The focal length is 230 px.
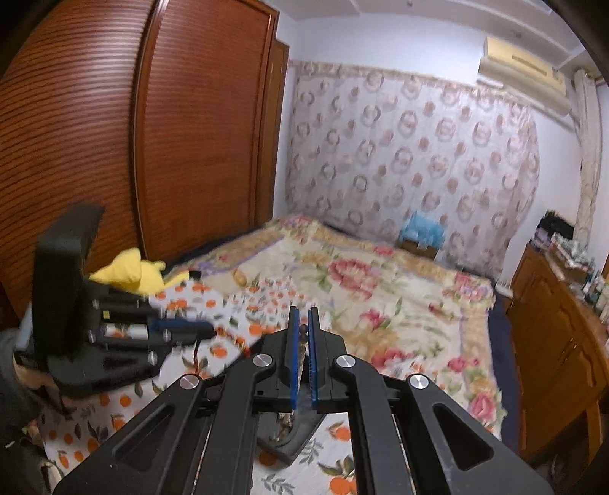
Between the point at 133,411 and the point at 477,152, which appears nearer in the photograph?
the point at 133,411

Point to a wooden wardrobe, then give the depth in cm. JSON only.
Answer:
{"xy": [152, 133], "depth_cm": 67.0}

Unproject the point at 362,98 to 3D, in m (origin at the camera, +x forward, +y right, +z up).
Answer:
(1.641, 0.508, 1.367)

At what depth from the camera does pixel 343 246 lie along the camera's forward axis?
1.353 m

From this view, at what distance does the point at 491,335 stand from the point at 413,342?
0.451 meters

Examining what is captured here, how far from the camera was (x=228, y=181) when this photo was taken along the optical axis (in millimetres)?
1151

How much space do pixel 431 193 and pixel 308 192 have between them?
1.168 m

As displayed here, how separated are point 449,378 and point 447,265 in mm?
1451

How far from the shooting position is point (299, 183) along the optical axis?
2.265m

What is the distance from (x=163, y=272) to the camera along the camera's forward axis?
84.3 cm

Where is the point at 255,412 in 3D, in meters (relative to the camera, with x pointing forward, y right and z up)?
(0.065, -0.016, -0.052)

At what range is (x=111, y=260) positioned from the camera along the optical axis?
72.0cm

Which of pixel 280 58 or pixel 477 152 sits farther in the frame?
pixel 280 58

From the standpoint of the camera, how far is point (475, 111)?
47.37 inches

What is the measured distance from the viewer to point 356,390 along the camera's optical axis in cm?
6.6

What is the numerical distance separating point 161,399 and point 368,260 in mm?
1254

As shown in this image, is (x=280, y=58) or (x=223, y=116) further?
(x=280, y=58)

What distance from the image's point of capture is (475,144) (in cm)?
133.1
